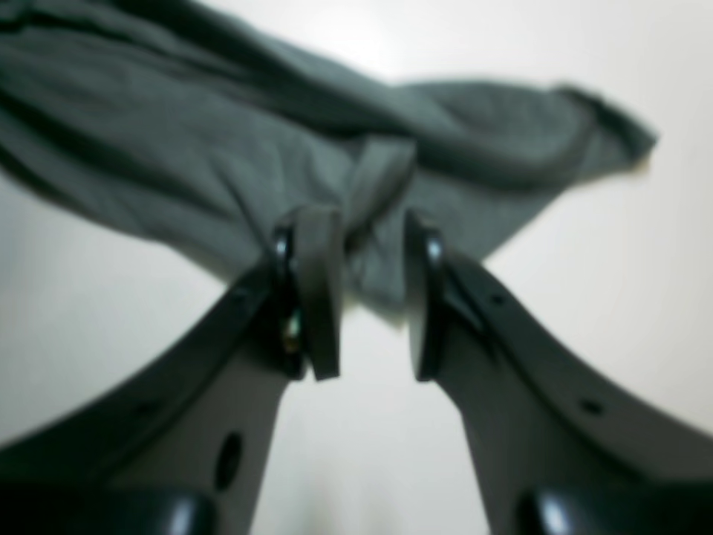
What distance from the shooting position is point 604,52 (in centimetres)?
29.1

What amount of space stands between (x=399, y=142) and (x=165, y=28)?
15.8cm

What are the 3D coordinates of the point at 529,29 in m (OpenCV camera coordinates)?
(0.127, -0.174, 0.291)

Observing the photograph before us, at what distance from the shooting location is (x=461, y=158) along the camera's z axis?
10.06 inches

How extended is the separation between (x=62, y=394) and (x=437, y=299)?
254mm

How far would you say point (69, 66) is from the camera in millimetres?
247

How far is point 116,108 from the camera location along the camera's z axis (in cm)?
24.5

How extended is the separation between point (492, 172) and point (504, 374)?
218 millimetres

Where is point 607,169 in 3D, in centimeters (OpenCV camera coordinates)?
(17.4, -6.8, 27.5)

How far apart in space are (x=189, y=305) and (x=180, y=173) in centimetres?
7.9

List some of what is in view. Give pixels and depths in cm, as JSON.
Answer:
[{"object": "t-shirt", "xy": [191, 163], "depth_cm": 24.5}]

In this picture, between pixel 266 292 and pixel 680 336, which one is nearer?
pixel 266 292

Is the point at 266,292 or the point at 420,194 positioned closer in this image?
the point at 266,292

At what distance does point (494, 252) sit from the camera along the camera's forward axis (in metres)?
0.266

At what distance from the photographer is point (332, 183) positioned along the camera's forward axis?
0.248m

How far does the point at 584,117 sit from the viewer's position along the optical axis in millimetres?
263

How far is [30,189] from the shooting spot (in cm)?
25.9
